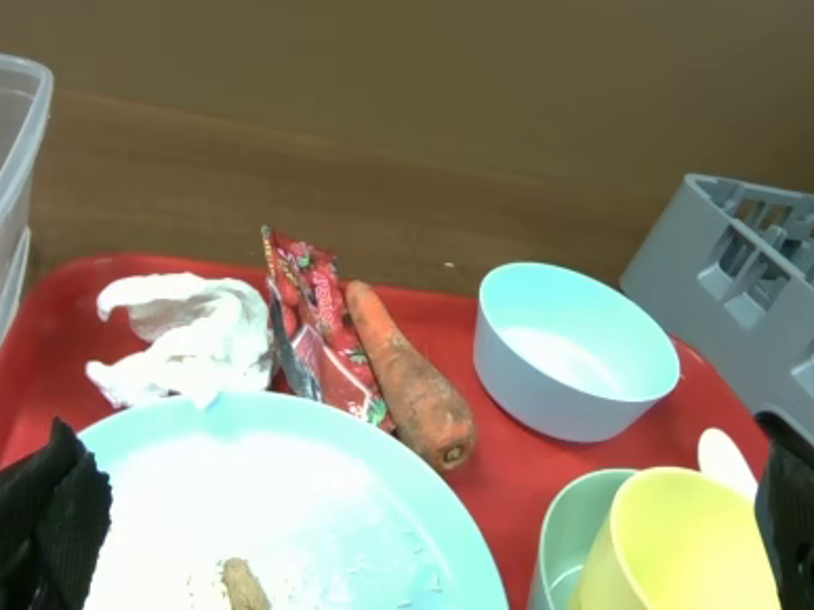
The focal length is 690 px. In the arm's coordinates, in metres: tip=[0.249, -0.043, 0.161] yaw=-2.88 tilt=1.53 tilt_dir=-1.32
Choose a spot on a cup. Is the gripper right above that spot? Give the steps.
Cup: pixel (676, 558)
Going straight down, the gripper lands: below the picture
Gap right in the picture: about 0.127 m
Gap up in the picture: about 0.092 m
Picture right, in the arm's axes = (cos(yaw), sin(yaw)) = (cos(-2.88), sin(-2.88)) = (-0.966, -0.259)
Picture up, in the arm's axes = (-sin(yaw), cos(yaw)) = (0.259, -0.966)
Move = gap right * picture right + gap up * picture up = 0.127 * (-0.966, -0.259) + 0.092 * (0.259, -0.966) = (-0.099, -0.122) m
Goal = tip + move = (0.249, -0.043) + (-0.099, -0.122) = (0.150, -0.165) m
Distance to move = sqrt((-0.099)^2 + (-0.122)^2) = 0.157 m
Lined up (within 0.02 m)? 0.157 >= 0.02, so no
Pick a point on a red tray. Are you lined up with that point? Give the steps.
Red tray: pixel (36, 390)
Going straight down, the gripper lands: below the picture
Gap right in the picture: about -0.128 m
Gap up in the picture: about 0.159 m
Picture right, in the arm's axes = (cos(yaw), sin(yaw)) = (cos(-2.88), sin(-2.88)) = (-0.966, -0.259)
Picture up, in the arm's axes = (-sin(yaw), cos(yaw)) = (0.259, -0.966)
Move = gap right * picture right + gap up * picture up = -0.128 * (-0.966, -0.259) + 0.159 * (0.259, -0.966) = (0.165, -0.120) m
Goal = tip + move = (0.249, -0.043) + (0.165, -0.120) = (0.414, -0.163) m
Distance to move = sqrt(0.165^2 + (-0.120)^2) = 0.204 m
Lined up (within 0.02 m)? 0.204 >= 0.02, so no
